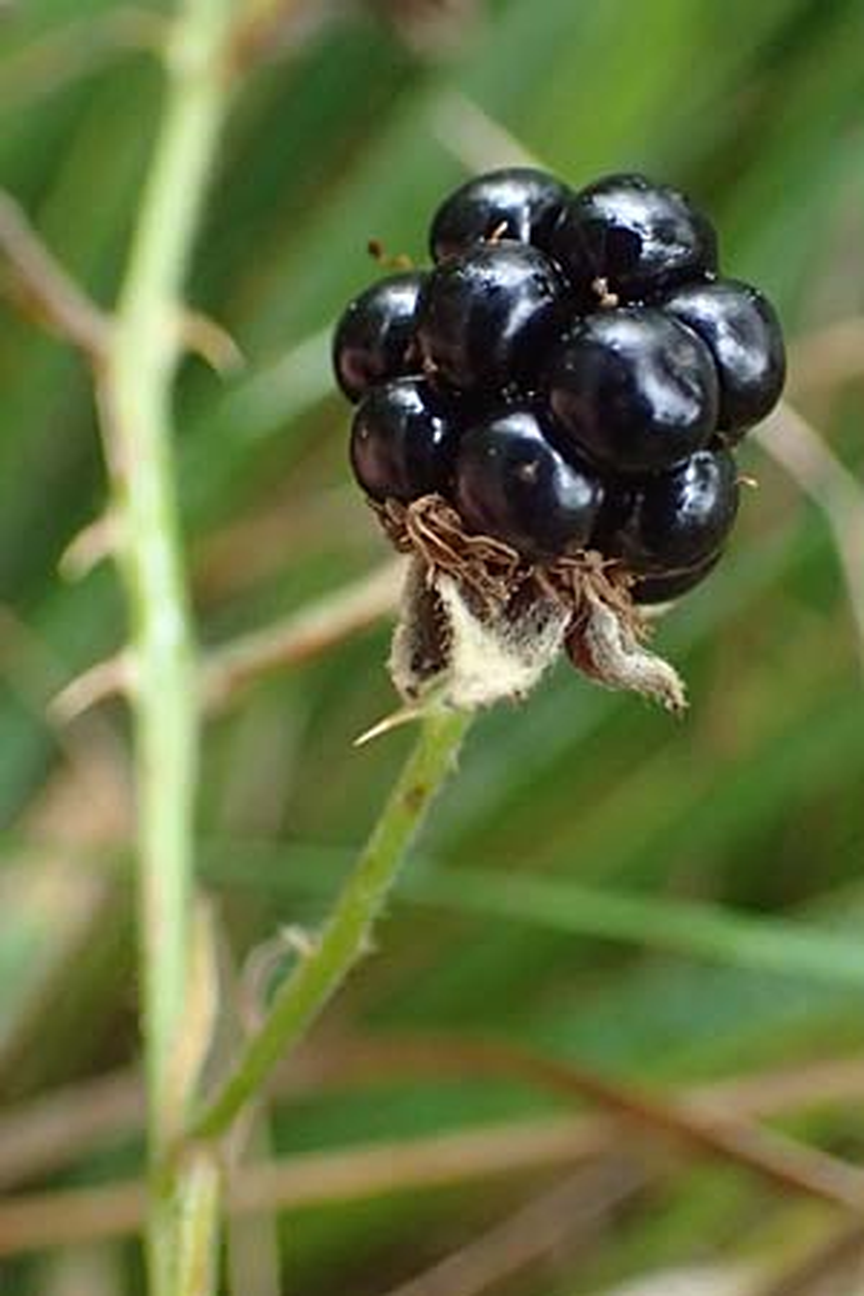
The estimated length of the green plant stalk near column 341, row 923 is 1.6 cm.
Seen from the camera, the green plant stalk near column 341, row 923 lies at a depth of 11.5 cm.
